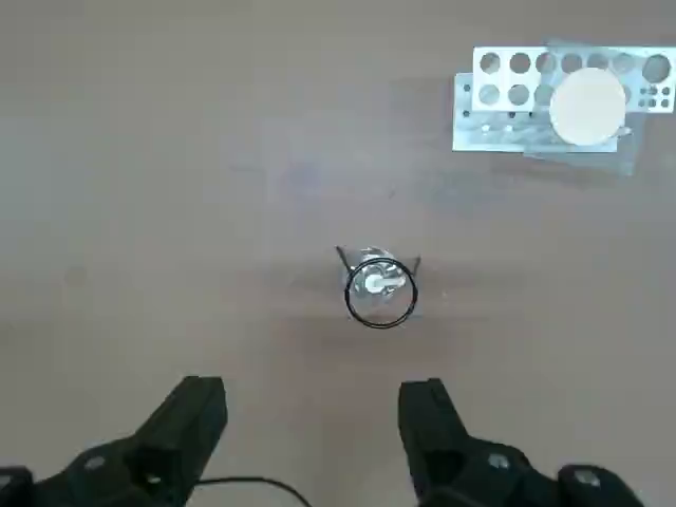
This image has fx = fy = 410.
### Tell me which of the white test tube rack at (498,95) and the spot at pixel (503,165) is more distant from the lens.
the spot at pixel (503,165)

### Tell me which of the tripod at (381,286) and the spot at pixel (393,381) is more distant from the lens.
the spot at pixel (393,381)

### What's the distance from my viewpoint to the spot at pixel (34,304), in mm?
about 599 millimetres

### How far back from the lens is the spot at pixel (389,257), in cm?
about 57.5 centimetres

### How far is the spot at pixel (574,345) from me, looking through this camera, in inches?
about 23.0 inches

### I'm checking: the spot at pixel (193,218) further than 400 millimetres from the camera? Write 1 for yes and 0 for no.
1

